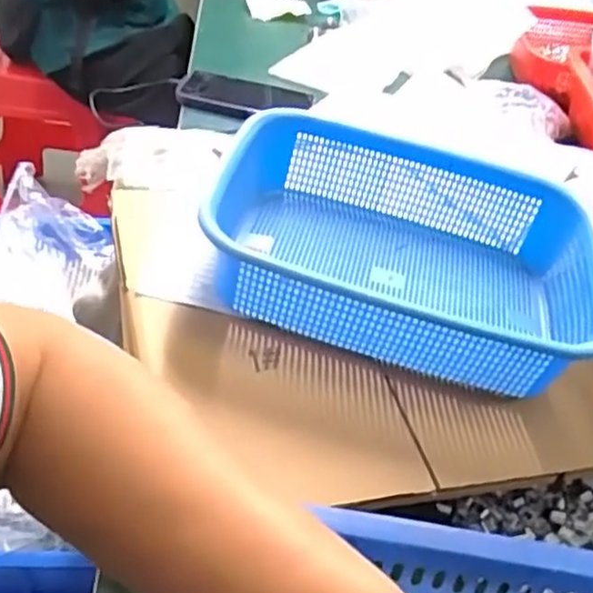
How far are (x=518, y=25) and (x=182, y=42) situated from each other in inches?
27.76

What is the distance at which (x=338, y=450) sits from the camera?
44.3 centimetres

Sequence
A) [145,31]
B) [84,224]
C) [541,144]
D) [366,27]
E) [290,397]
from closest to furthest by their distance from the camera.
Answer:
[290,397], [541,144], [366,27], [84,224], [145,31]

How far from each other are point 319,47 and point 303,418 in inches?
27.54

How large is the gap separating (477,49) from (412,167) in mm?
505

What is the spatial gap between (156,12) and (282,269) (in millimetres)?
1205

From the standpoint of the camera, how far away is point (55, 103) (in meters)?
1.467

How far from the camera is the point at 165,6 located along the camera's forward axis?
1.478 metres

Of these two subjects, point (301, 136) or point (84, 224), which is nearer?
point (301, 136)

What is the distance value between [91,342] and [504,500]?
0.314 metres

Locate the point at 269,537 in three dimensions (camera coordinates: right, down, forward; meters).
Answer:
(-0.011, 0.094, 0.278)

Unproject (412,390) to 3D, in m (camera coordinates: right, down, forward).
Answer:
(0.079, 0.065, 0.495)

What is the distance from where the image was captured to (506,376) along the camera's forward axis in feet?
1.606

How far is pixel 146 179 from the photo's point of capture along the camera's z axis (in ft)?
2.335

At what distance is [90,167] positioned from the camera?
73.0 centimetres

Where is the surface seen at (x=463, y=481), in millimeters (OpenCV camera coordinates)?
(102, 113, 445)

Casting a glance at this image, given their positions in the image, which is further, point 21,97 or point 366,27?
point 21,97

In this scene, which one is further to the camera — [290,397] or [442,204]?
[442,204]

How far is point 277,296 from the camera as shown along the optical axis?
475 mm

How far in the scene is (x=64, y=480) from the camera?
29.4 cm

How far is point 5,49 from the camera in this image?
1521 mm

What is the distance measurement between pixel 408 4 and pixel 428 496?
0.803 meters

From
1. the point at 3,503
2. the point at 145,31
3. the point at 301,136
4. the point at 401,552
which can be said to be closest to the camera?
the point at 401,552
